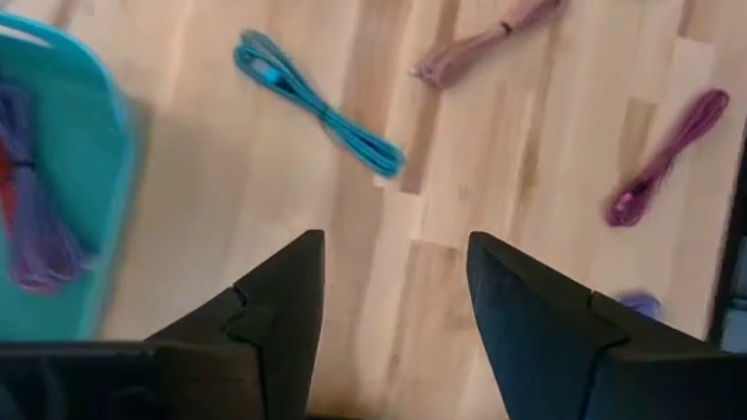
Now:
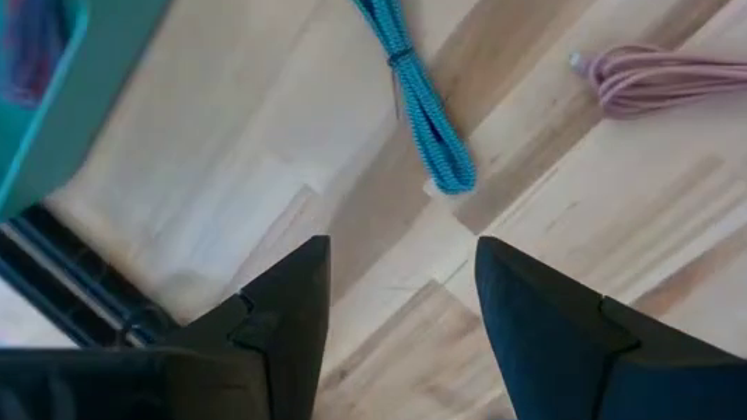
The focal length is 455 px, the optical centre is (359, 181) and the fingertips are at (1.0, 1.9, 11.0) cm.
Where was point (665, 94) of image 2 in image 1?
[463, 62]
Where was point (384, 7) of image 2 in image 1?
[303, 88]
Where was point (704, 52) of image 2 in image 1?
[466, 33]
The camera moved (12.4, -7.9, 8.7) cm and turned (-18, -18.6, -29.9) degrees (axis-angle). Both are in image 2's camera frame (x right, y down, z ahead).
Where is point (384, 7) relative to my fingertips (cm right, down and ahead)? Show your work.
In image 1: (303, 88)
Lens distortion: small
Corrected for the turn = (303, 88) rotated by (18, 18.6, 29.9) degrees = (554, -55)
Parallax in x = 554 - 384 = 170 px
Pixels from centre = 554 - 359 = 195 px
Depth = (focal length * move right - pixels from centre * move ahead) / parallax = (455 * 12.4 - 195 * 8.7) / 170 = (5642 - 1696.5) / 170 = 3945.5 / 170 = 23.2 cm
Right of the camera = (x - centre x) * depth / focal length = (384 - 359) * 23.2 / 455 = 1.3 cm
Down from the camera = (y - centre y) * depth / focal length = (7 - 181) * 23.2 / 455 = -8.9 cm
Offset = (right, down, depth) - fingertips = (1.3, -8.9, 23.2) - (1.0, 1.9, 11.0) = (0.3, -10.8, 12.2) cm
Would closing now pinch that exact spot? no
